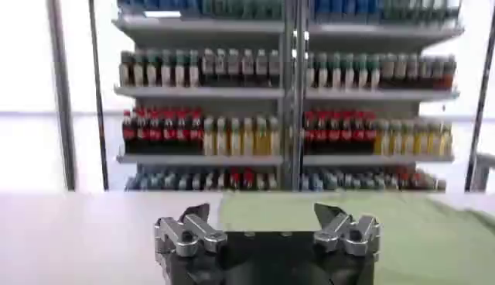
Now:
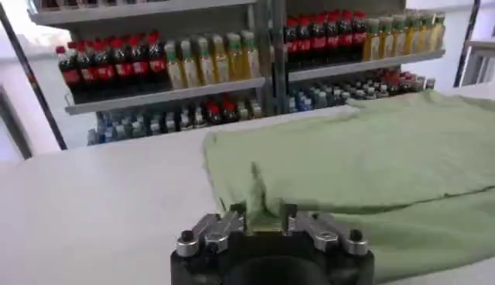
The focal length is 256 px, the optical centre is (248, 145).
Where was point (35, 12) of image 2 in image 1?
[118, 86]
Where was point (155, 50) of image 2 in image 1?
[197, 123]
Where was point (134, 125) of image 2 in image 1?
[166, 179]
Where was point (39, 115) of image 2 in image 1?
[92, 158]
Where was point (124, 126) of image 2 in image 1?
[158, 179]
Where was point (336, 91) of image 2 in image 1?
[347, 178]
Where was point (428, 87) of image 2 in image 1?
[439, 186]
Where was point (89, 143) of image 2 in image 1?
[126, 188]
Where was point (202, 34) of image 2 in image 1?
[236, 115]
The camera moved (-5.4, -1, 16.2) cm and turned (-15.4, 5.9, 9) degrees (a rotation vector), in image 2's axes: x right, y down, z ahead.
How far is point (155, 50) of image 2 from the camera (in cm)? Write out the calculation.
Match in image 1: (197, 123)
Lens distortion: small
Corrected for the turn = (197, 123) rotated by (15.4, -5.9, -9) degrees = (156, 60)
Parallax in y = 60 - 50 = 10 px
Pixels from centre = 60 - 145 = -85 px
Depth = (focal length × move down - pixels from centre × move ahead) / parallax = (256 × (-1) - (-85) × 16.2) / 10 = (-256 - (-1377)) / 10 = 1121 / 10 = 112.1 cm
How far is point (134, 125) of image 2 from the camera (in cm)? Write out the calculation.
Match in image 1: (166, 179)
Lens distortion: small
Corrected for the turn = (166, 179) rotated by (15.4, -5.9, -9) degrees = (138, 125)
Parallax in x = 138 - 134 = 4 px, too small to triangulate
Depth by eye ≈ 119.4 cm
